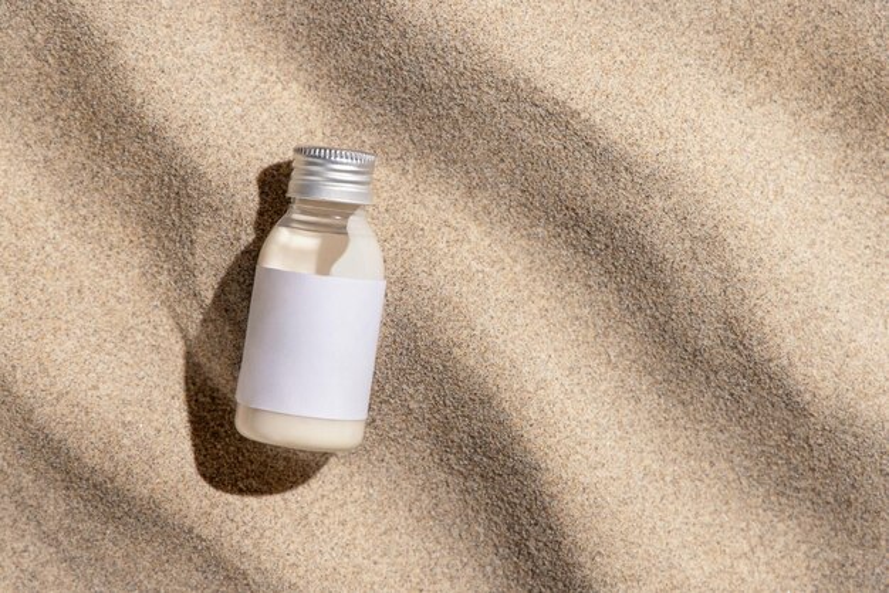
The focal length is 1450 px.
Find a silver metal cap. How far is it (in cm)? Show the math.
Position in the image: (331, 175)
Opposite edges: (293, 172), (369, 178)
Apparent span = √((369 - 293)² + (178 - 172)²) = 76 px
True span ≈ 2.6 cm
Depth = focal length · true span / apparent span = 1450 · 2.6 / 76 = 49.6 cm
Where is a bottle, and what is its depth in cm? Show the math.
Position in the image: (314, 311)
Opposite edges: (297, 447), (337, 149)
Apparent span = √((337 - 297)² + (447 - 149)²) = 301 px
True span ≈ 10.4 cm
Depth = focal length · true span / apparent span = 1450 · 10.4 / 301 = 50.1 cm
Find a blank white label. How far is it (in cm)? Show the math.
Position in the image: (311, 345)
Opposite edges: (290, 413), (331, 277)
Apparent span = √((331 - 290)² + (413 - 277)²) = 142 px
True span ≈ 4.9 cm
Depth = focal length · true span / apparent span = 1450 · 4.9 / 142 = 50.0 cm
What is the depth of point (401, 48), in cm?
53.3
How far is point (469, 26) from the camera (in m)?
0.534
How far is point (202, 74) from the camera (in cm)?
52.7
